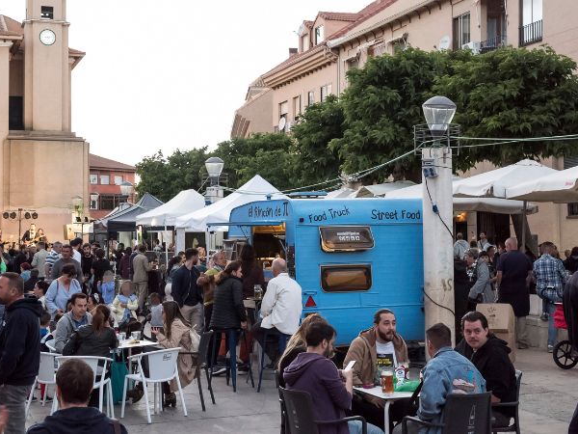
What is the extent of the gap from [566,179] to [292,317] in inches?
199

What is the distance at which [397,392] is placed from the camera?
7862 millimetres

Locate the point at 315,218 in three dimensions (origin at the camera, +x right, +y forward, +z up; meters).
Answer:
(0.39, 13.28, -0.02)

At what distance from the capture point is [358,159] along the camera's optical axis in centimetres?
2670

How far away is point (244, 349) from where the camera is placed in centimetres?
1399

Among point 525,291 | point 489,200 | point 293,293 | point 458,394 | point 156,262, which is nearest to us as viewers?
point 458,394

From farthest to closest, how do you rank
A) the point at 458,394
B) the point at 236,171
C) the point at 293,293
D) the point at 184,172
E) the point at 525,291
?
1. the point at 184,172
2. the point at 236,171
3. the point at 525,291
4. the point at 293,293
5. the point at 458,394

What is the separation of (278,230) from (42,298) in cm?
557

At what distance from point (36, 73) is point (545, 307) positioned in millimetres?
38866

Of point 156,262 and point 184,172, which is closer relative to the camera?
point 156,262

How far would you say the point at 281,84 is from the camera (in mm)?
49325

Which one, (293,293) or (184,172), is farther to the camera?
(184,172)

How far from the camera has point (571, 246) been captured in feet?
88.1

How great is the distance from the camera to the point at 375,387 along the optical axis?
8170mm

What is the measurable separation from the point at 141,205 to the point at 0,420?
22.8 metres

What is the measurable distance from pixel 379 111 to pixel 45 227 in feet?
87.6

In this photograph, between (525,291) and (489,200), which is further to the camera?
(489,200)

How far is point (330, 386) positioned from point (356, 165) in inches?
803

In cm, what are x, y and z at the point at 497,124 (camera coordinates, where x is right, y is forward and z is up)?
(502, 2192, 222)

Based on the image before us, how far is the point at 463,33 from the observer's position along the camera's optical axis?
32.2 meters

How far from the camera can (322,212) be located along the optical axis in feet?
43.6

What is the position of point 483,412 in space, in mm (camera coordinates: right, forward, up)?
(1445, 6772, -1453)

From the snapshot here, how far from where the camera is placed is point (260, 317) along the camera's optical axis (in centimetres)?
1321
